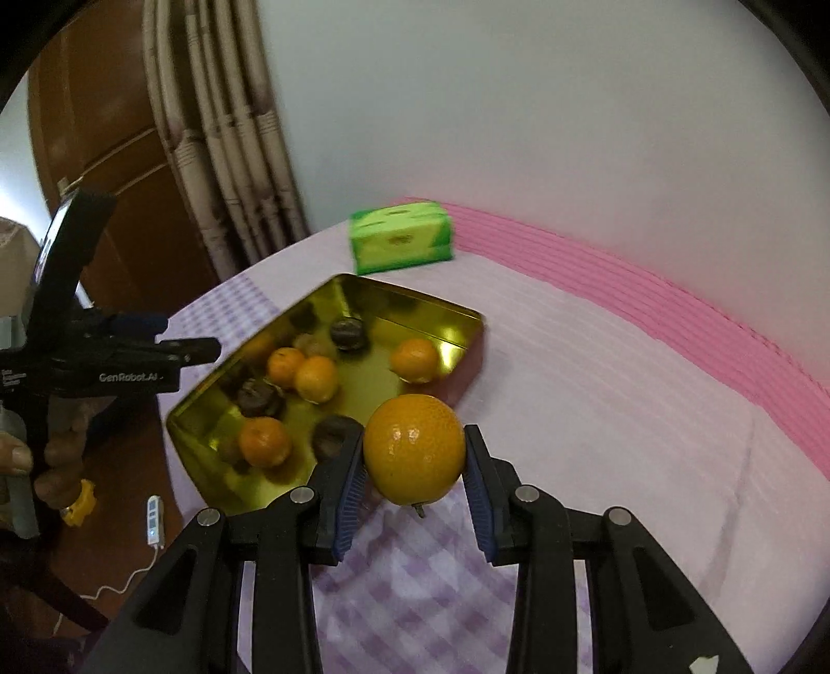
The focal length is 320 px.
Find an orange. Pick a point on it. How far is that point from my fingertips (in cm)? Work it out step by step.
Where the fingertips would meet: pixel (412, 441), depth ≈ 12.9 cm
Orange: pixel (413, 436), depth ≈ 9.8 cm
Ahead = object depth - fingertip depth = 9.8 - 12.9 = -3.1 cm
Right of the fingertips ≈ 0.0 cm
Down from the fingertips ≈ -1.0 cm
Straight-line distance = √(ahead² + right² + down²) = √((-3.1)² + 0.0² + (-1.0)²) = 3.3 cm
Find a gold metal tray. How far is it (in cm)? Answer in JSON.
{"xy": [393, 314], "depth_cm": 31.9}
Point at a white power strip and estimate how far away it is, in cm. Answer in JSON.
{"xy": [154, 504], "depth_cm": 66.6}
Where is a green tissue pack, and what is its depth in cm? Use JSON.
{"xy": [407, 235], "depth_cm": 38.4}
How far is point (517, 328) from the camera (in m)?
0.304
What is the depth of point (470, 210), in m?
0.542
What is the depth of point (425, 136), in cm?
52.5
